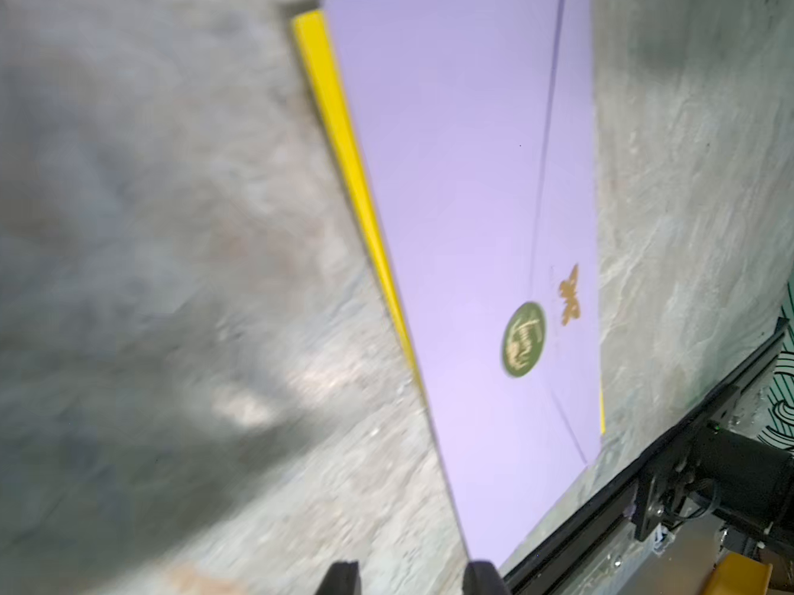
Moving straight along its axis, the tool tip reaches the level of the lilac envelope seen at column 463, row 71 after 7.9 centimeters.
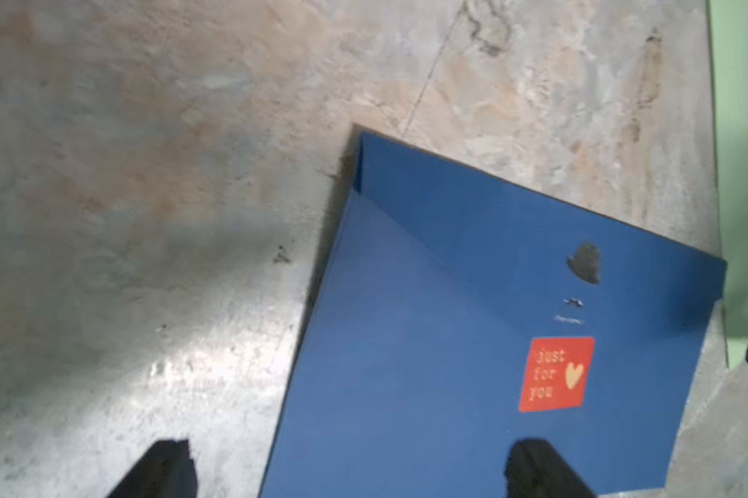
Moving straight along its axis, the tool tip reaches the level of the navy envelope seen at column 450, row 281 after 6.8 centimeters.
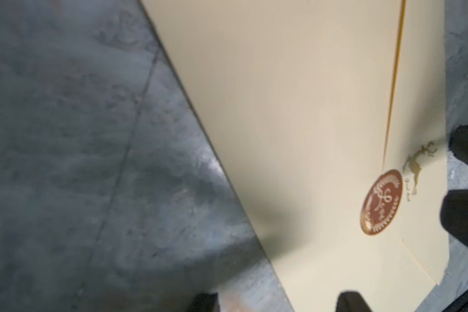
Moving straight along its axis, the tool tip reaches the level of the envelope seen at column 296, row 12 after 2.9 centimeters.
